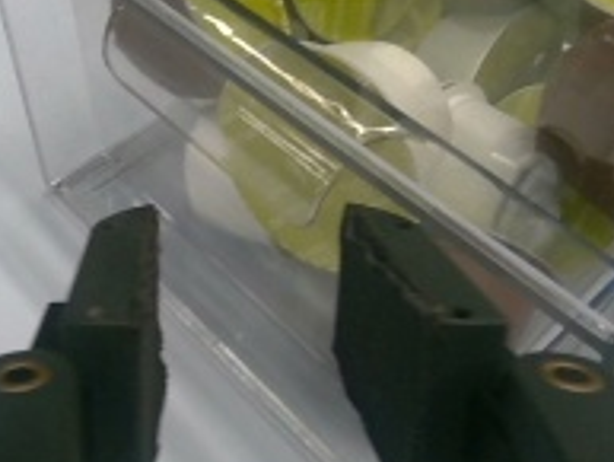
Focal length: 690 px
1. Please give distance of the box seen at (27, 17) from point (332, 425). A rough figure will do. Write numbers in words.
Fourteen centimetres.
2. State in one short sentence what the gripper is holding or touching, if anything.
The gripper's jaws are open and don't appear to be holding anything.
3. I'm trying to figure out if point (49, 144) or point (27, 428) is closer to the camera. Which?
Point (27, 428).
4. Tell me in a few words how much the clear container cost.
Can't tell from the photo.
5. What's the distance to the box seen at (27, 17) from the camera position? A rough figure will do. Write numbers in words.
Seventeen centimetres.
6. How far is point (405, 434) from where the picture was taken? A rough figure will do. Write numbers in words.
Eight centimetres.
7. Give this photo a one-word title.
Capsules
